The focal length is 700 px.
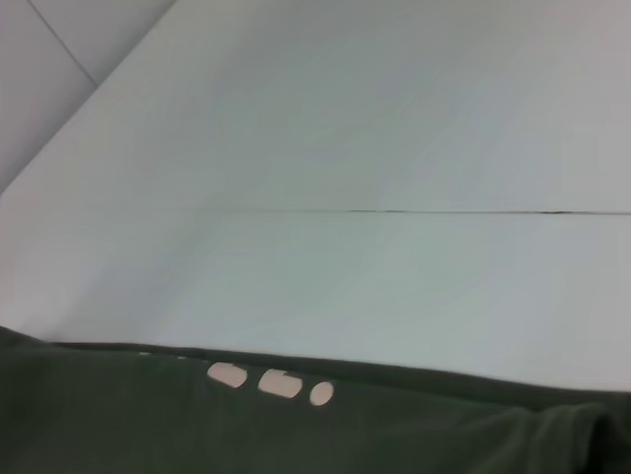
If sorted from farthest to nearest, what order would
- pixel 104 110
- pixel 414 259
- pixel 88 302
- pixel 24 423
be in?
pixel 104 110 → pixel 88 302 → pixel 24 423 → pixel 414 259

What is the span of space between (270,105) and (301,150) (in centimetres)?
10.6

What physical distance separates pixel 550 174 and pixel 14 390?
0.402 metres

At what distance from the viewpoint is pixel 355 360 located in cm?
40.0

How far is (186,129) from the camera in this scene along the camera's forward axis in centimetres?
73.9

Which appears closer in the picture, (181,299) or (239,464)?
(239,464)

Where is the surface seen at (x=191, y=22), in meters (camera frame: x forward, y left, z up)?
(0.976, 0.170, 0.294)

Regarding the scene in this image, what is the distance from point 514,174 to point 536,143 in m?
0.029

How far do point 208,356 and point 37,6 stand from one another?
66.6 cm

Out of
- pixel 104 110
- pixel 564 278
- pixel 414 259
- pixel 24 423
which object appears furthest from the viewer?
pixel 104 110

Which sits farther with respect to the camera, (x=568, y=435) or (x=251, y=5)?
(x=251, y=5)

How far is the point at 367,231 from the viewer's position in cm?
47.7

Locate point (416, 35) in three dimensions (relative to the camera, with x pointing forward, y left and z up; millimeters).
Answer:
(639, -91, 181)

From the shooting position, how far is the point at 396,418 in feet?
1.175

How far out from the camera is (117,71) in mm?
988

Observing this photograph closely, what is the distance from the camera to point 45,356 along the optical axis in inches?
20.76

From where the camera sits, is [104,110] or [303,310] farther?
[104,110]

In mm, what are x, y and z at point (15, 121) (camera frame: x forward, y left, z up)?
(916, 388, 149)

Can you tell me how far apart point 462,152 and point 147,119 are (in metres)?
0.445

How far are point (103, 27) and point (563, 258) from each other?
0.815m

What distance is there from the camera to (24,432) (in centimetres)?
48.7

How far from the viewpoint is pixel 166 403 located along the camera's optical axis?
45.1 centimetres

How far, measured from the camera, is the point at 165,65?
0.908m
